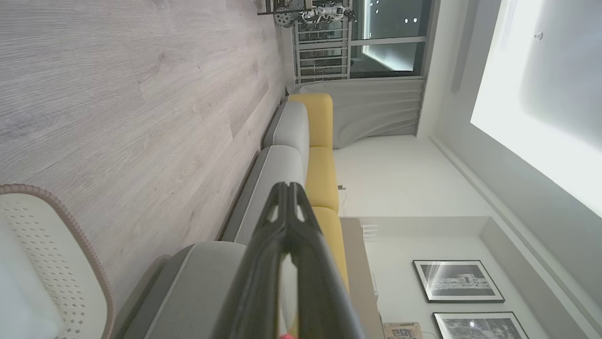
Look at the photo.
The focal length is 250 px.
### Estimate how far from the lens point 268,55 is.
About 237.9 centimeters

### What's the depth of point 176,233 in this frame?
About 84.2 centimeters

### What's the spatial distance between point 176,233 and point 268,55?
About 204.3 centimeters

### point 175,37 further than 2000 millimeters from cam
No

